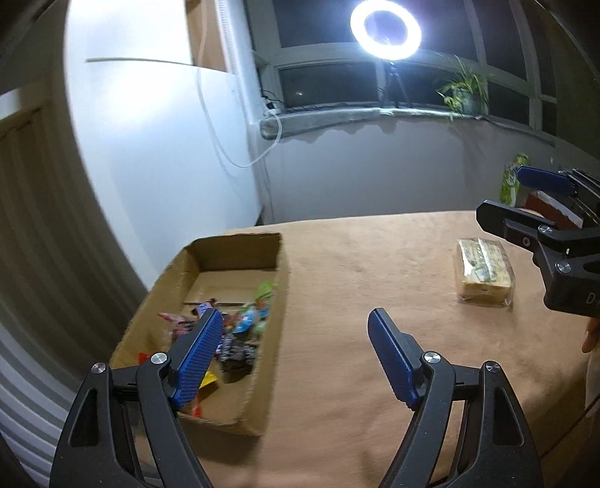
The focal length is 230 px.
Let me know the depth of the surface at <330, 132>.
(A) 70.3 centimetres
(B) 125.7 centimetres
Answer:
(A)
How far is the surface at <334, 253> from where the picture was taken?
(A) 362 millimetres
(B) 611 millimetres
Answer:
(A)
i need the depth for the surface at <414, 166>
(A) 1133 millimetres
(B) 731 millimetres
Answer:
(B)
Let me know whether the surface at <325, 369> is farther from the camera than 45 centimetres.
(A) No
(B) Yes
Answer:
(A)
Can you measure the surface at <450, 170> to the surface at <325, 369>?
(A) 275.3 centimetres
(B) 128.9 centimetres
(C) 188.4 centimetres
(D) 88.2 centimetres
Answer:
(D)
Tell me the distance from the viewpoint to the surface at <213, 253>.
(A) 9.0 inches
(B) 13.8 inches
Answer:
(B)
